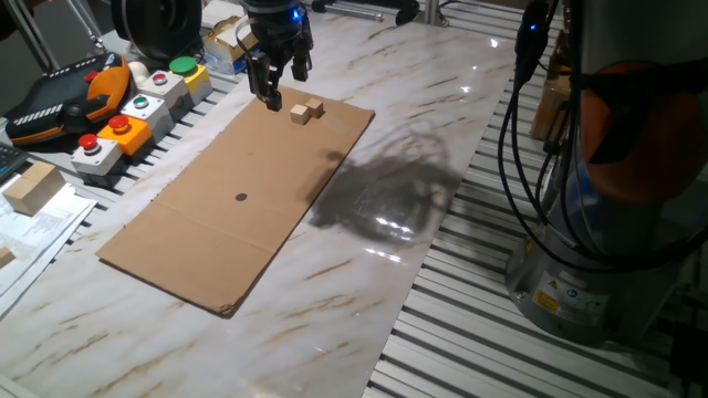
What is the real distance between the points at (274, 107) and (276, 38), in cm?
11.9
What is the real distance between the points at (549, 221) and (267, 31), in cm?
47.6
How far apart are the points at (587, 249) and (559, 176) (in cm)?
11.1
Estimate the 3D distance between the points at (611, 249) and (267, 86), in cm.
52.8
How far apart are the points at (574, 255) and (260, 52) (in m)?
0.53
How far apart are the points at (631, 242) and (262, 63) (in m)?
0.55
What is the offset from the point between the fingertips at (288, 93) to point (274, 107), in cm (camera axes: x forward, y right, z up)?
-3.5, -1.7, -3.0
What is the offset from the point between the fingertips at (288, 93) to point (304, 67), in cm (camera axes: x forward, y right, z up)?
0.3, 2.7, 4.3
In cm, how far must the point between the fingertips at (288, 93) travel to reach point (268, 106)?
5.6
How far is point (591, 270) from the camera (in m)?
0.67
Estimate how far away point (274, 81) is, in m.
0.78
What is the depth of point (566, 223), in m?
0.68
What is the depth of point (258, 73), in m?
0.74
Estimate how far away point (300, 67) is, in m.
0.85
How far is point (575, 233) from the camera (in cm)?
67.1
